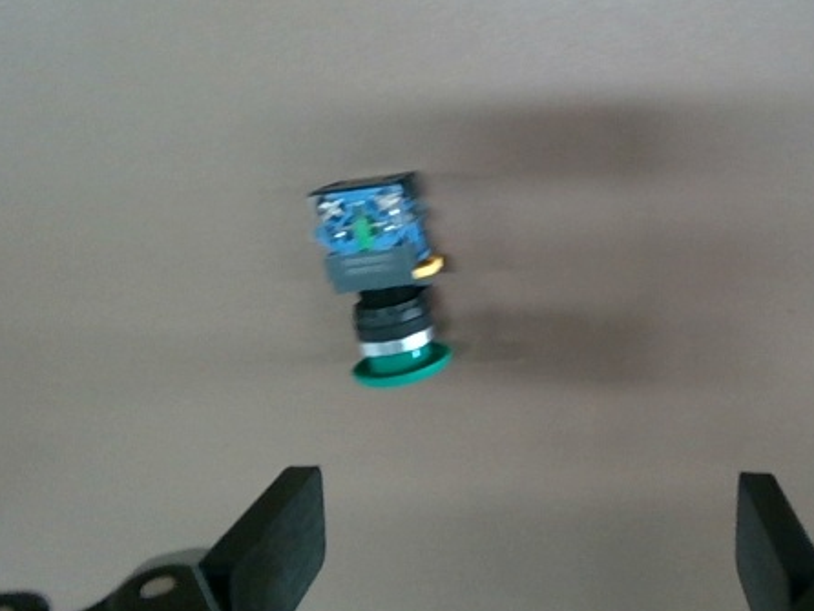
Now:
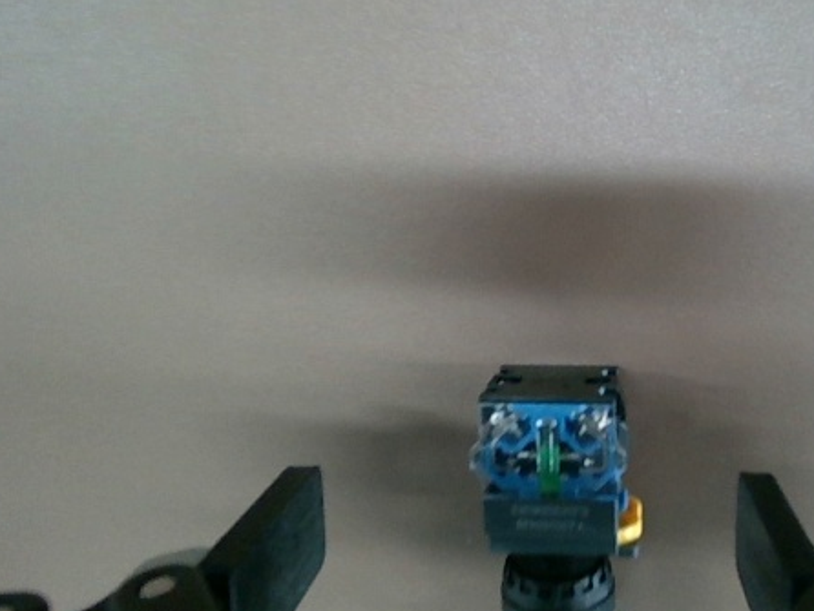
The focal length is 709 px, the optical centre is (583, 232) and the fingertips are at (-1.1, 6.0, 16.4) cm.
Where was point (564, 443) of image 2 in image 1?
[370, 215]
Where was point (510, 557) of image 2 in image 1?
[357, 301]
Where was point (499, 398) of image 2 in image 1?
[321, 191]
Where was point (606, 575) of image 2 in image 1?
[420, 301]
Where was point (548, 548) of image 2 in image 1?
[371, 284]
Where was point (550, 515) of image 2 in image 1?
[367, 263]
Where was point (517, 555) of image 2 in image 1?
[358, 295]
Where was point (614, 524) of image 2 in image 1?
[409, 263]
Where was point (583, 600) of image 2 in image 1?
[402, 316]
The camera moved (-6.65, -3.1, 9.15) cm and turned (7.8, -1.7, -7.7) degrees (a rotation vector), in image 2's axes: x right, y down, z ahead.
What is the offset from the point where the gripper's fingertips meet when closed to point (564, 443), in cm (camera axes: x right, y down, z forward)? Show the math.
In image 1: (370, 215)
Lens distortion: small
Corrected for the turn = (370, 215) rotated by (-7.8, 1.7, 7.7) degrees = (390, 284)
Parallax in x = 390 − 564 = -174 px
Pixels from centre = 390 − 583 = -193 px
Depth = (focal length × move right − pixels from centre × move ahead) / parallax = (709 × (-6.65) − (-193) × 9.15) / (-174) = (-4714.85 − (-1765.95)) / (-174) = -2948.9 / (-174) = 16.9 cm
Right of the camera = (x − centre x) × depth / focal length = (564 − 583) × 16.9 / 709 = -0.5 cm
Down from the camera = (y − centre y) × depth / focal length = (443 − 232) × 16.9 / 709 = 5.0 cm
Offset = (right, down, depth) − fingertips = (-0.5, 5.0, 16.9) − (-1.1, 6.0, 16.4) = (0.6, -1.0, 0.5) cm
Between the fingers? maybe
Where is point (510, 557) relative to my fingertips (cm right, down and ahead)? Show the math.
In image 1: (357, 301)
Lens distortion: small
Corrected for the turn = (357, 301) rotated by (-7.8, 1.7, 7.7) degrees = (362, 369)
Parallax in y = 369 − 557 = -188 px
Pixels from centre = 369 − 232 = 137 px
Depth = (focal length × move down − pixels from centre × move ahead) / parallax = (709 × (-3.1) − 137 × 9.15) / (-188) = (-2197.9 − 1253.55) / (-188) = -3451.45 / (-188) = 18.4 cm
Right of the camera = (x − centre x) × depth / focal length = (510 − 583) × 18.4 / 709 = -1.9 cm
Down from the camera = (y − centre y) × depth / focal length = (557 − 232) × 18.4 / 709 = 8.4 cm
Offset = (right, down, depth) − fingertips = (-1.9, 8.4, 18.4) − (-1.1, 6.0, 16.4) = (-0.8, 2.4, 2.0) cm
Between the fingers? no
